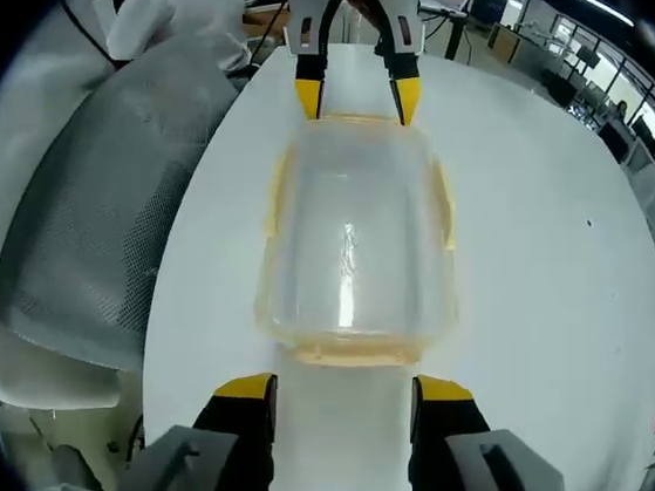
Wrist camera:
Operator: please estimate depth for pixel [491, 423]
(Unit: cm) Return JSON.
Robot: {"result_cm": 13.7}
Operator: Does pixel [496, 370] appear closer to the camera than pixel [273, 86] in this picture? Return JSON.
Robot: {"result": true}
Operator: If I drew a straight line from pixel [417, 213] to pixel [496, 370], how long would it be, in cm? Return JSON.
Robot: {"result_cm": 16.9}
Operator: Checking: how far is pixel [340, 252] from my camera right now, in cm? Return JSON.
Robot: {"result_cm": 21.4}
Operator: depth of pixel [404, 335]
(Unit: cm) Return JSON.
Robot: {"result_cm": 18.0}
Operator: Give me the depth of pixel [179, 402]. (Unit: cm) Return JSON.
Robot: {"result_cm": 15.5}
